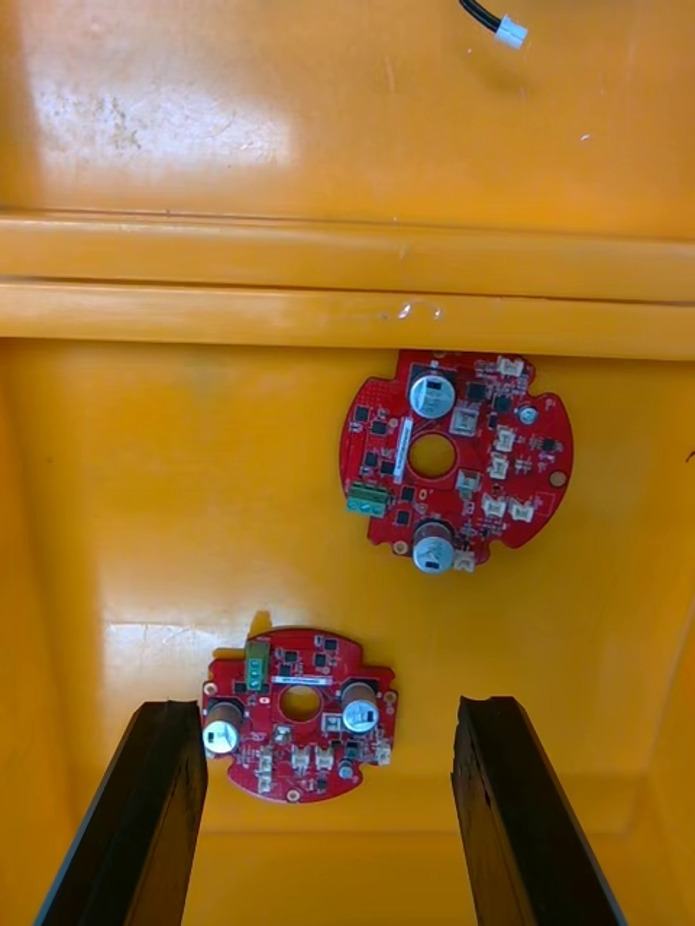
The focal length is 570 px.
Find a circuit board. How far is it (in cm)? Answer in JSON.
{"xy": [513, 460], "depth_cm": 22.1}
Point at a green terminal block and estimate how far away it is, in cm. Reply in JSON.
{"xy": [361, 499], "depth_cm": 22.5}
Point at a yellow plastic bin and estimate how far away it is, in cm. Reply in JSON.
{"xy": [174, 400], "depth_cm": 22.6}
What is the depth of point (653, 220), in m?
0.208
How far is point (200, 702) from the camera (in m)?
0.274
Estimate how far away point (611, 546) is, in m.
0.250
